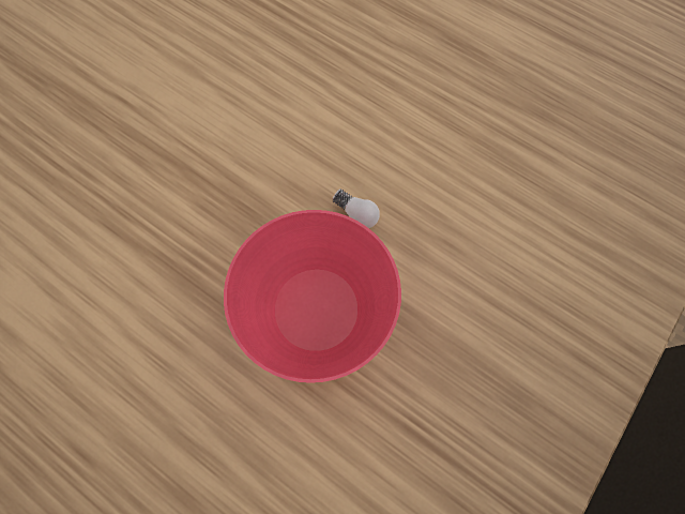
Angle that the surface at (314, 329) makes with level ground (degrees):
0
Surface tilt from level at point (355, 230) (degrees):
78
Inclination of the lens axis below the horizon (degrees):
71
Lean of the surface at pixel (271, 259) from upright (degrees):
28
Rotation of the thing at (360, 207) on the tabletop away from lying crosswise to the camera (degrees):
37
